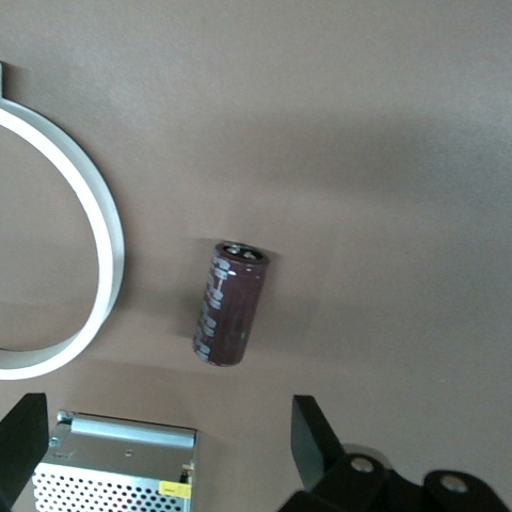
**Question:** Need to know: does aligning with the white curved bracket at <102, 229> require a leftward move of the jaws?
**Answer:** Yes.

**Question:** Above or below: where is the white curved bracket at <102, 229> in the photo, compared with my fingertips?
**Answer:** Above.

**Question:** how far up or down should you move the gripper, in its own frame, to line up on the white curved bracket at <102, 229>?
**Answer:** 7.3 centimetres up.

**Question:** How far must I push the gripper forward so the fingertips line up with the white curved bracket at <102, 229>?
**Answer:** 5.2 centimetres.

